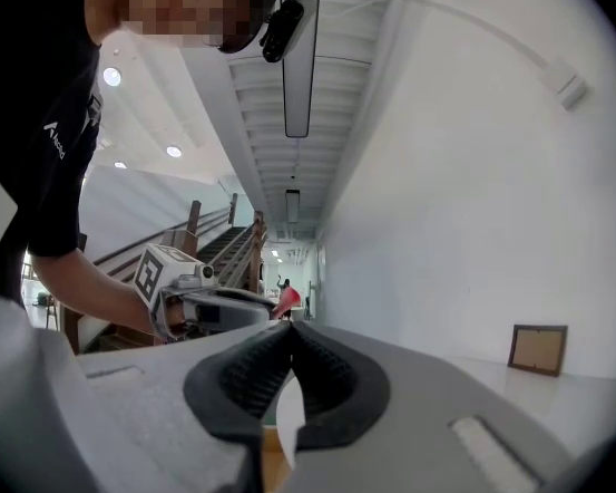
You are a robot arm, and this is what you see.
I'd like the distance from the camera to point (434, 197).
0.6m
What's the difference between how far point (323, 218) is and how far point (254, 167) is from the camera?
1.4m
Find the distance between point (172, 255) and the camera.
0.2m
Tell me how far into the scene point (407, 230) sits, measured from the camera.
0.9m
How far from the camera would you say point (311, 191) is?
2.9m
